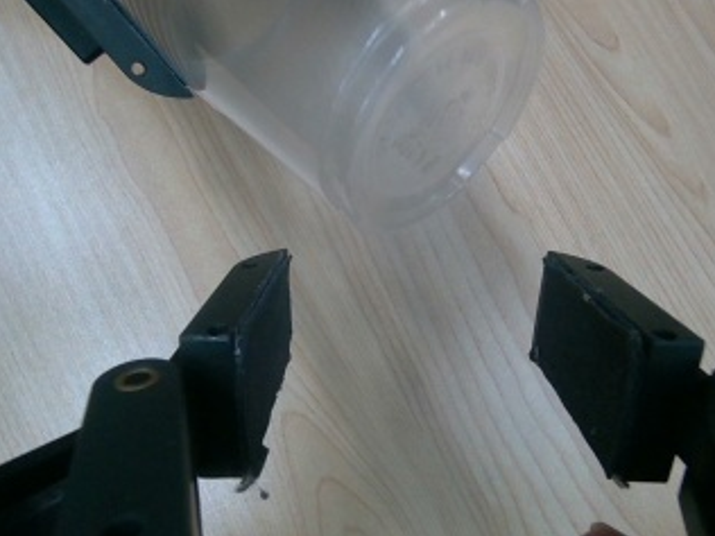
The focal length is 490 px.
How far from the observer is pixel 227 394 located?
68 mm

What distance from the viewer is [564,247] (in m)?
0.22

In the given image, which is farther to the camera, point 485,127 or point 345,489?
point 345,489

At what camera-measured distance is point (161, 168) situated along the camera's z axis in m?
0.20

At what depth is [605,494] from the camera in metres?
0.21

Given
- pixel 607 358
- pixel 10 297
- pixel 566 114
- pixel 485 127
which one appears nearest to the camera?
pixel 607 358

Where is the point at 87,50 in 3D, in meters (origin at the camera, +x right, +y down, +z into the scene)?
(-0.058, -0.047, 0.106)

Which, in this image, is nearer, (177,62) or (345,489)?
(177,62)

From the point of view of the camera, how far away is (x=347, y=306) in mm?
206

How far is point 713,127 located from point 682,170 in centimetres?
3.2

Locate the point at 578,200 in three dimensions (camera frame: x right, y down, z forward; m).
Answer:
(0.104, -0.032, 0.228)

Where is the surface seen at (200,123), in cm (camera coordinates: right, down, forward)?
(-6.6, -6.1, 20.8)

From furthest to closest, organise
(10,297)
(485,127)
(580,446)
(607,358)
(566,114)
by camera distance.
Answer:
(566,114), (580,446), (10,297), (485,127), (607,358)

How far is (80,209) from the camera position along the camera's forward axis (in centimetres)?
19.6

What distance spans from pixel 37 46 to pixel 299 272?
0.14 metres

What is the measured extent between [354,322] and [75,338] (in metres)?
0.11

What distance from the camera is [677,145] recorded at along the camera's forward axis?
0.24 meters

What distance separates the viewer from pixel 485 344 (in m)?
0.21

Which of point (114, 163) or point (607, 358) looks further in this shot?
point (114, 163)

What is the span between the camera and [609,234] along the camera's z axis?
0.23 m

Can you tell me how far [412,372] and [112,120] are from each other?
16.2cm

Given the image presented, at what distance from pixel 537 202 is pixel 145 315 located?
6.91 inches
